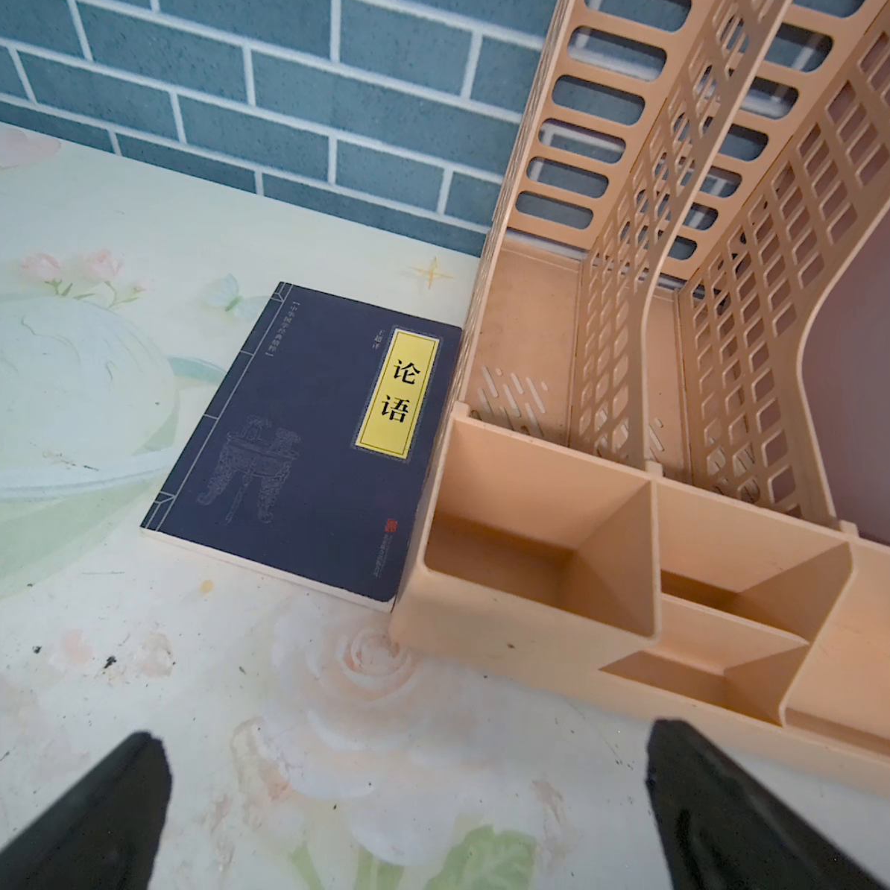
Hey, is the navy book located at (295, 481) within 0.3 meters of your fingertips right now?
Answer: yes
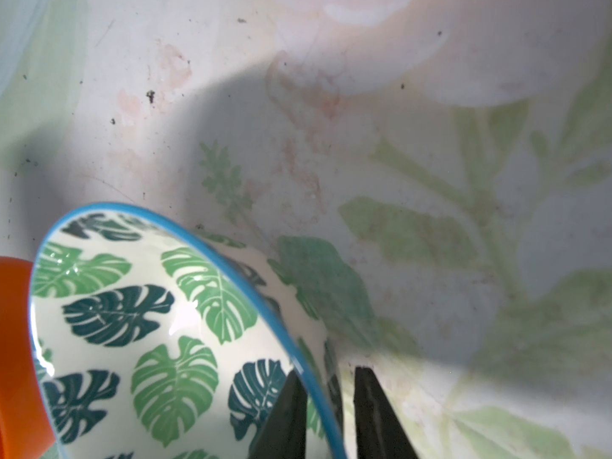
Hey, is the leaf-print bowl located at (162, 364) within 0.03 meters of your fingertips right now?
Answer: no
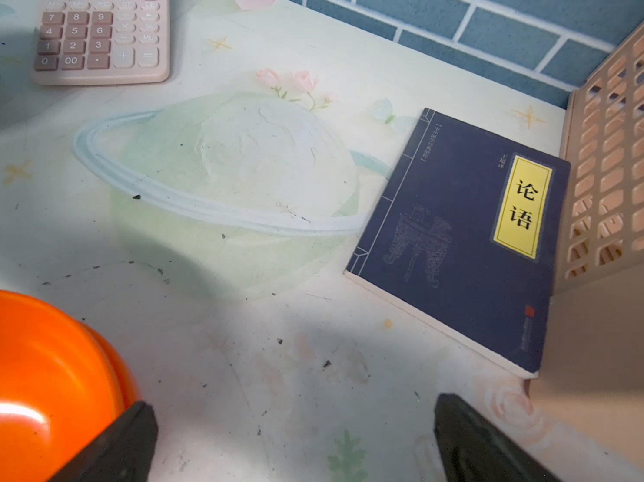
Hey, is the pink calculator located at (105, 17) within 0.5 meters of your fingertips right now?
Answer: yes
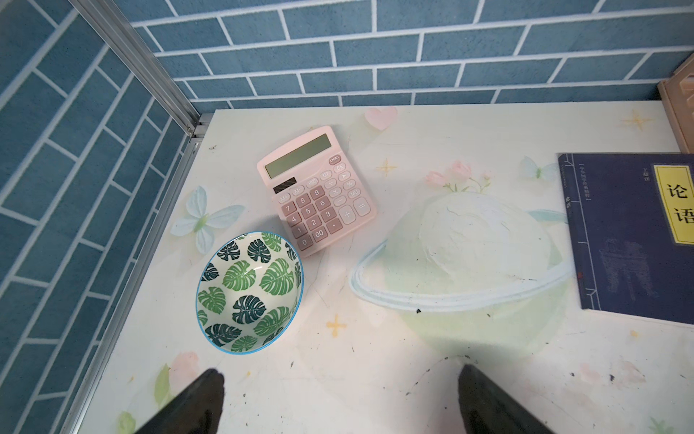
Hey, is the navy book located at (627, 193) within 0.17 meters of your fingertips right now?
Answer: no
